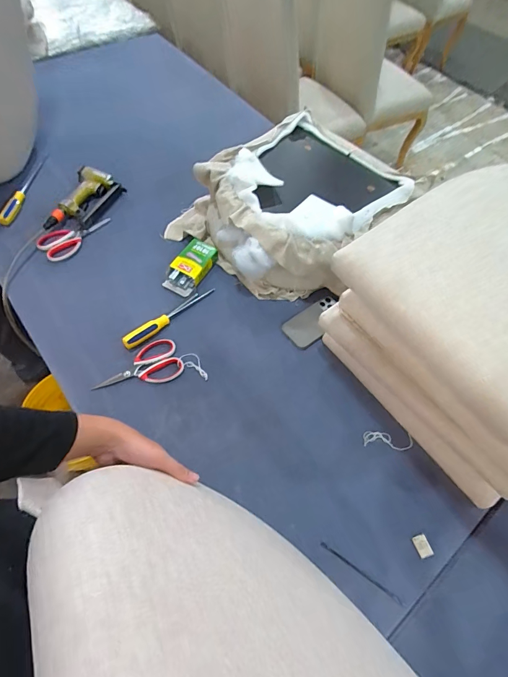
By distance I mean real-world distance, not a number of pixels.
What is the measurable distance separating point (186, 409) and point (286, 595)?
0.420 meters

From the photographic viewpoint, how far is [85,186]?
3.259 feet

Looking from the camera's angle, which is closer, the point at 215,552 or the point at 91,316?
the point at 215,552

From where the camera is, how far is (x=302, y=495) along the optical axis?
65.3cm

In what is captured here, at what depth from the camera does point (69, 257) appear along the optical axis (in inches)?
36.07

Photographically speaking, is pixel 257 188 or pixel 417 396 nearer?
pixel 417 396

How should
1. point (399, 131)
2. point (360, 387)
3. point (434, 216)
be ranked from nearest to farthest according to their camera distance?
point (434, 216), point (360, 387), point (399, 131)

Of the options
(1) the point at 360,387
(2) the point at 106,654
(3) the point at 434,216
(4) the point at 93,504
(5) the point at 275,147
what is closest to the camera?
(2) the point at 106,654

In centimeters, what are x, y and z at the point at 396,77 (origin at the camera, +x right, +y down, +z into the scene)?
(65.9, -121.3, 162.9)

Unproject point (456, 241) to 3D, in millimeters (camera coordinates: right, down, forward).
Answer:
(310, -148, 536)

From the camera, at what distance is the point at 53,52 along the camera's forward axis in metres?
1.461

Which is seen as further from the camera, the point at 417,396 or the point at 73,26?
the point at 73,26

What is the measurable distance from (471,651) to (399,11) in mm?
2879

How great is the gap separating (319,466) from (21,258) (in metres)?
0.866

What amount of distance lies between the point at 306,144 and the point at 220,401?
768 millimetres

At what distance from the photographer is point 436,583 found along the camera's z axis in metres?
0.620

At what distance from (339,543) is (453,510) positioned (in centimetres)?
23.8

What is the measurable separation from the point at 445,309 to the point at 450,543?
1.502 ft

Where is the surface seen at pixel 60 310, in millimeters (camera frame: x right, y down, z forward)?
(-470, -67, 852)

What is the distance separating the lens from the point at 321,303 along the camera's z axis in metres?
0.878

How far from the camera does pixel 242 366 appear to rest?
0.776 metres

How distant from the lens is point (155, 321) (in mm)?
808

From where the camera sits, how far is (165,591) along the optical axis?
10.71 inches
